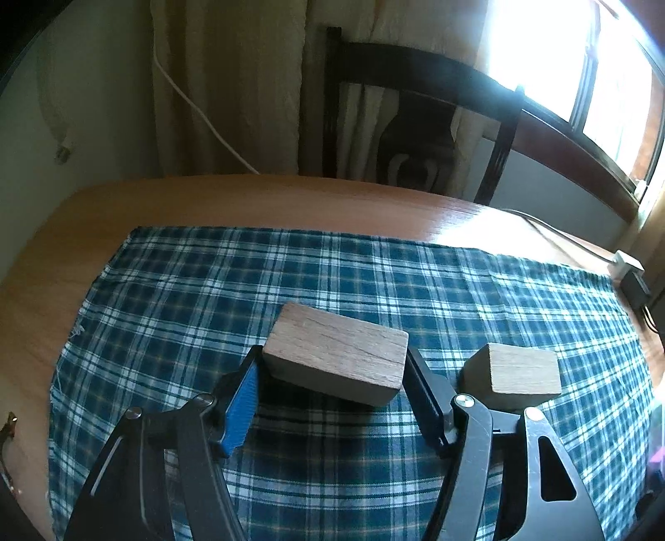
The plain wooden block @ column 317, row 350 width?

3.7 cm

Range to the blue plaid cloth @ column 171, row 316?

14.0 cm

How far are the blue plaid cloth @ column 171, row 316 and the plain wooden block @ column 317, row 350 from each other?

10.3 cm

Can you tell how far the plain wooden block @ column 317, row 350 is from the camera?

10.5 cm

